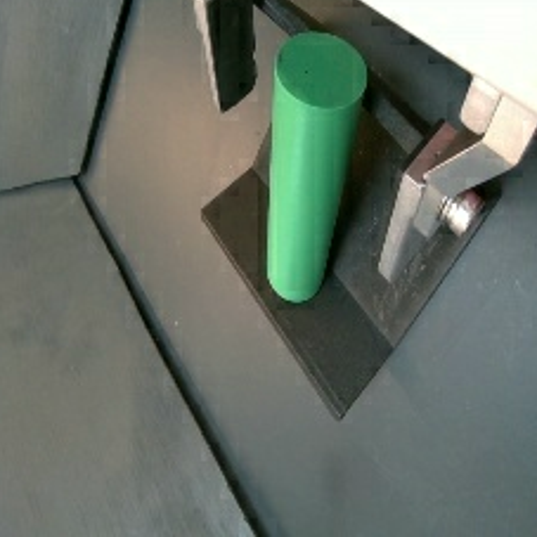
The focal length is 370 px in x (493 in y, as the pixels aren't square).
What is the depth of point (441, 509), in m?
0.19
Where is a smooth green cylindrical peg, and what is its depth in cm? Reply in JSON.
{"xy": [320, 79], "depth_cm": 12.5}
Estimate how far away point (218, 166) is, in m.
0.26
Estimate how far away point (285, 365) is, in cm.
24.3
